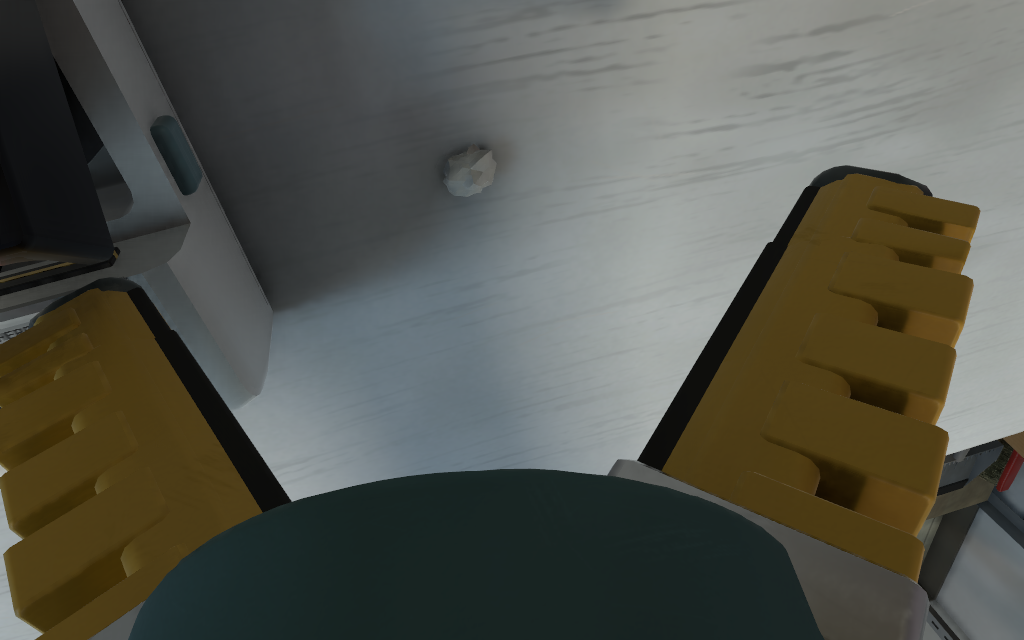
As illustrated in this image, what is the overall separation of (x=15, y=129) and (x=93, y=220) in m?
0.017

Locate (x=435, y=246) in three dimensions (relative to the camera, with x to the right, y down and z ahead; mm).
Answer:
(-24, -23, 198)

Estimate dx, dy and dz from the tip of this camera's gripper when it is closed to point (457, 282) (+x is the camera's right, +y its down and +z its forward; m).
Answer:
(-0.012, -0.007, 0.090)

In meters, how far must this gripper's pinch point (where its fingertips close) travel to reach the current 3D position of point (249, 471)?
0.055

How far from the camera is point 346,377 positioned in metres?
0.218

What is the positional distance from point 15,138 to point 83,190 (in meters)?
0.015

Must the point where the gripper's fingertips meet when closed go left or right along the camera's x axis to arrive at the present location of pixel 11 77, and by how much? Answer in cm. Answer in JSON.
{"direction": "left", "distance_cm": 6.4}

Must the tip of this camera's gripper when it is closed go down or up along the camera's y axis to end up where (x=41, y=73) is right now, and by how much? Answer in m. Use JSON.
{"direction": "up", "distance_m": 0.033}

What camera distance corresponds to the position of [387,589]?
0.132 feet

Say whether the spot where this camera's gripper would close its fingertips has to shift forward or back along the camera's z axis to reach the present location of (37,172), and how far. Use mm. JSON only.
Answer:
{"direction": "back", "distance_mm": 30}

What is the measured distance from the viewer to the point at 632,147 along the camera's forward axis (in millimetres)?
196

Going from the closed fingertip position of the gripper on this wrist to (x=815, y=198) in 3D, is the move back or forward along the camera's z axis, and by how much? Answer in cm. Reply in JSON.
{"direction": "back", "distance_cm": 1.8}

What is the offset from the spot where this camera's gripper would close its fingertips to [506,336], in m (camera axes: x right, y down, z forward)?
(0.004, 0.011, 0.107)

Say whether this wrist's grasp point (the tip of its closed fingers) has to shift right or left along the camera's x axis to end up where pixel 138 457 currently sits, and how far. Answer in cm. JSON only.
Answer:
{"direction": "left", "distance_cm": 3.9}

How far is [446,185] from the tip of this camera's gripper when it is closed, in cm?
7.6

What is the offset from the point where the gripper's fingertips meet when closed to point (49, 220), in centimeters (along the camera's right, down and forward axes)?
(-5.8, -0.9, -3.0)

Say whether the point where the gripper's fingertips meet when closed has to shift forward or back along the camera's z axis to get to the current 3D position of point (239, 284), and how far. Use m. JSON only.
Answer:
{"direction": "forward", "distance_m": 0.046}

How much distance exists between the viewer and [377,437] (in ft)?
0.774

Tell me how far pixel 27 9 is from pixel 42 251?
4.2cm

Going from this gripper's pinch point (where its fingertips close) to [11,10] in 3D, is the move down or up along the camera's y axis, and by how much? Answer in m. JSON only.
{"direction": "up", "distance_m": 0.041}
